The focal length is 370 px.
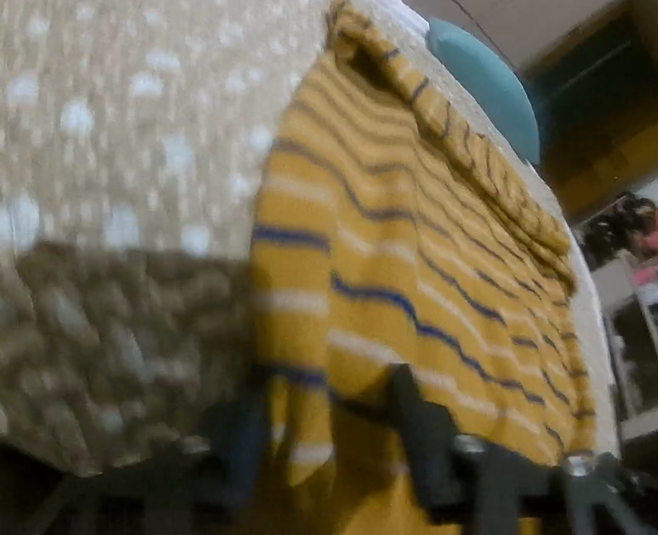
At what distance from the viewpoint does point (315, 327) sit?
0.106 meters

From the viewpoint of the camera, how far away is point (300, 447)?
3.56 inches

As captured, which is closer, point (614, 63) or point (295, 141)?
point (295, 141)

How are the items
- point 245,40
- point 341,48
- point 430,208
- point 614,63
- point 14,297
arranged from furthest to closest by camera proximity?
point 614,63, point 341,48, point 430,208, point 245,40, point 14,297

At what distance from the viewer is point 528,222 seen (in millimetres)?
363

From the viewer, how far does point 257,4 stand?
22.7cm

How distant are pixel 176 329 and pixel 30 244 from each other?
0.048m

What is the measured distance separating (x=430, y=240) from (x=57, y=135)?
17.7 cm

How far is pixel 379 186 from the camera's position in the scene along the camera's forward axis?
0.575 feet

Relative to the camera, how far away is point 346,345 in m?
0.116

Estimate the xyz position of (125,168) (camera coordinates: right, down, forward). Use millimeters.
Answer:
(-59, -29, 93)

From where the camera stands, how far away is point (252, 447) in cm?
7.8

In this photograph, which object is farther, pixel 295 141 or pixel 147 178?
pixel 295 141

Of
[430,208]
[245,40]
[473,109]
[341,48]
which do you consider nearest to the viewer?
[245,40]

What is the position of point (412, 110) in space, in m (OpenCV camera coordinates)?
(0.069, -0.130, 0.283)

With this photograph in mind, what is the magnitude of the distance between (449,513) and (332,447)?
4.1 centimetres

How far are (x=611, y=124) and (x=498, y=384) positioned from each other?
3.949 meters

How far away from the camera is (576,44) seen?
7.456ft

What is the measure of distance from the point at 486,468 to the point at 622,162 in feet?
11.833

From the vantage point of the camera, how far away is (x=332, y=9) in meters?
0.332

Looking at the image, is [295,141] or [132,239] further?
[295,141]

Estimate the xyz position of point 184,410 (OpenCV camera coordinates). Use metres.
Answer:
(-0.039, 0.038, 0.089)

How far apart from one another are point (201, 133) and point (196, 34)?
79mm
